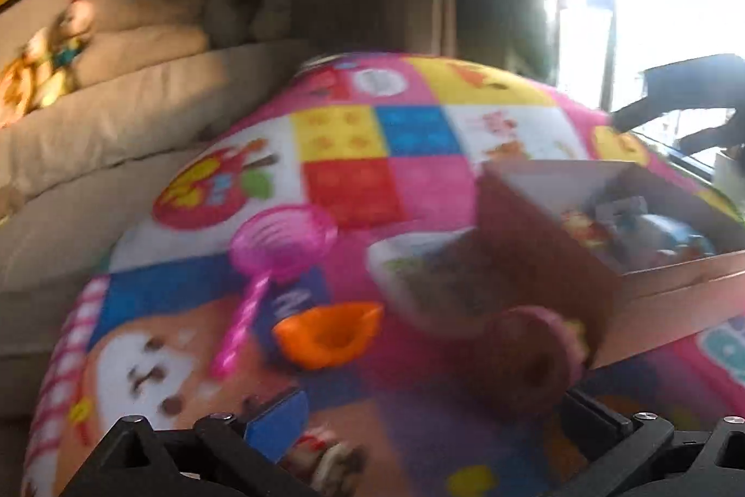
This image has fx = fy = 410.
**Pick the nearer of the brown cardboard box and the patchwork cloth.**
It looks like the brown cardboard box is nearer.

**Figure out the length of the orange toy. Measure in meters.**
0.058m, roughly.

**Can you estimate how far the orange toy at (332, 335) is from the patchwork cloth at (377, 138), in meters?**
~0.290m

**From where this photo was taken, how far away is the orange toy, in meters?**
Somewhere near 0.229m.

